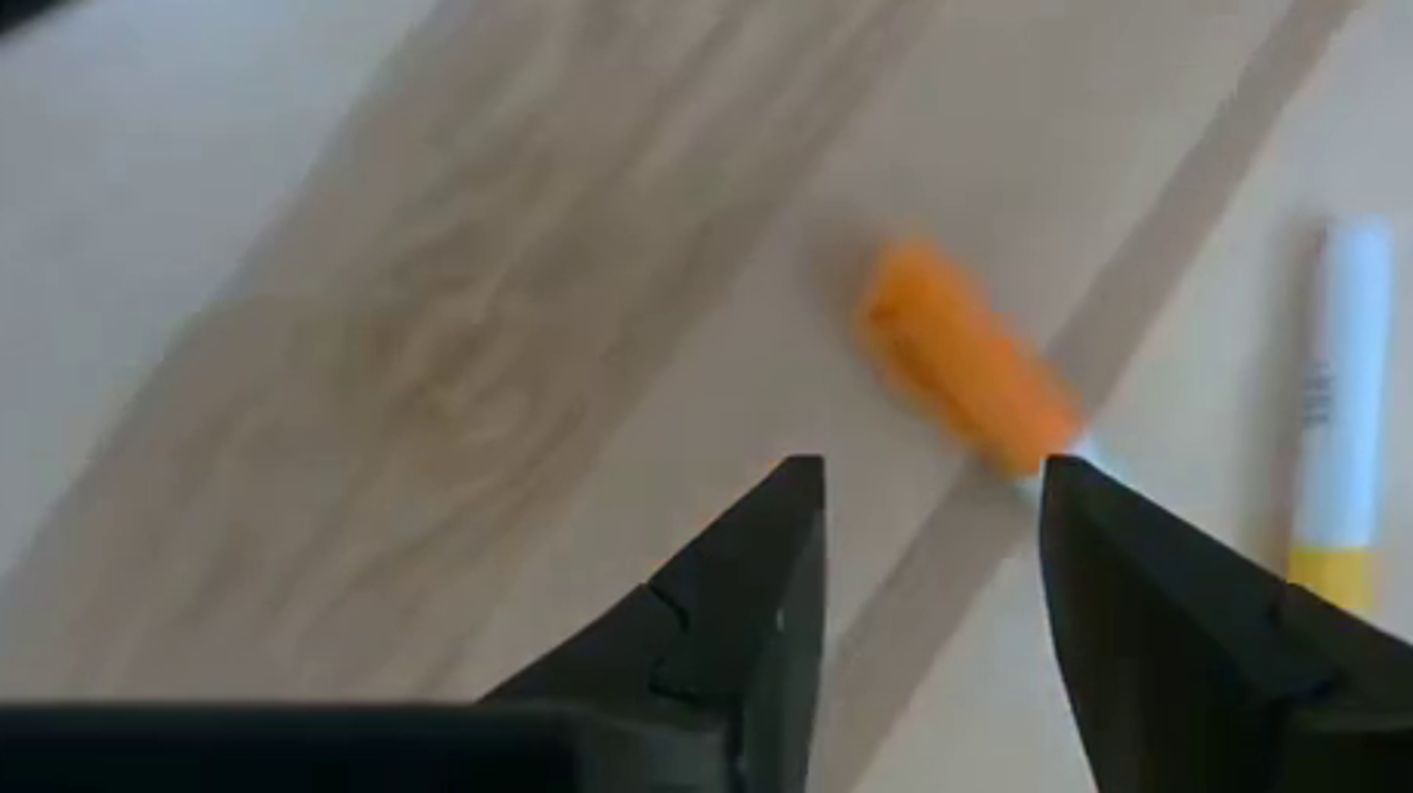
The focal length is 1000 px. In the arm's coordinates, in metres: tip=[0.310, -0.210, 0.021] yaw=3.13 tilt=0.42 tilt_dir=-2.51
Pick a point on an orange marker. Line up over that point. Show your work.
Orange marker: at (948, 353)
Going straight down, the gripper lands at: (852, 453)
Error right in the picture ~ 0.010 m
Error up in the picture ~ 0.015 m
Picture right, in the arm's axes = (cos(yaw), sin(yaw)) = (cos(3.13), sin(3.13)) = (-1.000, 0.012)
Picture up, in the arm's axes = (-sin(yaw), cos(yaw)) = (-0.012, -1.000)
Move = error right * picture right + error up * picture up = 0.010 * (-1.000, 0.012) + 0.015 * (-0.012, -1.000) = (-0.010, -0.015) m
Goal = tip + move = (0.310, -0.210) + (-0.010, -0.015) = (0.300, -0.225) m
Length of the move = sqrt((-0.010)**2 + (-0.015)**2) = 0.018 m
Lined up to begin with (within 0.02 m)? 0.018 < 0.02, so yes
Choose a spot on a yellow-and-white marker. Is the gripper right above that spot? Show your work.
Yellow-and-white marker: at (1331, 566)
Going straight down, the gripper lands at: (852, 453)
Error right in the picture ~ 0.076 m
Error up in the picture ~ -0.022 m
Picture right, in the arm's axes = (cos(yaw), sin(yaw)) = (cos(3.13), sin(3.13)) = (-1.000, 0.012)
Picture up, in the arm's axes = (-sin(yaw), cos(yaw)) = (-0.012, -1.000)
Move = error right * picture right + error up * picture up = 0.076 * (-1.000, 0.012) + (-0.022) * (-0.012, -1.000) = (-0.076, 0.023) m
Goal = tip + move = (0.310, -0.210) + (-0.076, 0.023) = (0.234, -0.187) m
Length of the move = sqrt((-0.076)**2 + 0.023**2) = 0.079 m
Lined up (within 0.02 m)? 0.079 >= 0.02, so no
